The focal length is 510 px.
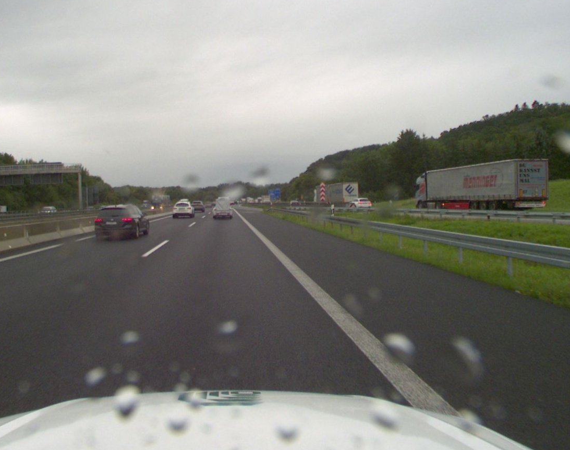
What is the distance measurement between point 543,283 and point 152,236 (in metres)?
17.1

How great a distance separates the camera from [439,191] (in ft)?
168

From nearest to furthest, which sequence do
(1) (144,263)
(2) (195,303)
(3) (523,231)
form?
(2) (195,303), (1) (144,263), (3) (523,231)

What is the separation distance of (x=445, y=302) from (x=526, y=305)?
104cm

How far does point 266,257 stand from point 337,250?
2.98 meters

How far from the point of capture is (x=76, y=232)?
23.3 m

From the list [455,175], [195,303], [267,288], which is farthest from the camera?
[455,175]

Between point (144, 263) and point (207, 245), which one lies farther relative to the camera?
point (207, 245)

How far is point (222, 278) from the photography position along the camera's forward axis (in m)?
9.96

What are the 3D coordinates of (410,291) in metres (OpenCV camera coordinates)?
(1.99, 1.07, 8.86)

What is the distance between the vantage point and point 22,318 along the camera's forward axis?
629 cm

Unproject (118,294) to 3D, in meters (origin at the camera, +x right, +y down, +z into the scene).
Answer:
(-2.87, 1.16, 8.29)

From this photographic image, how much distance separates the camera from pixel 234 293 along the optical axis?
841cm

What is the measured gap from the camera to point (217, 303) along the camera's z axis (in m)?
7.57

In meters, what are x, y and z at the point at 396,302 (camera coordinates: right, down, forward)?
(1.57, 1.12, 7.89)

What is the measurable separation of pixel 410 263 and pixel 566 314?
17.6 feet

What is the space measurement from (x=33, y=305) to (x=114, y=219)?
498 inches

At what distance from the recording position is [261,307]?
7370 mm

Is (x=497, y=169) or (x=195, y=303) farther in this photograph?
(x=497, y=169)

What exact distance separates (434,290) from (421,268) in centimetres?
270

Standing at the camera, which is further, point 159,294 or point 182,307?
point 159,294

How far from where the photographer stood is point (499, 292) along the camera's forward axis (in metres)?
8.81

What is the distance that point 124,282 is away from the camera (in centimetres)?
945
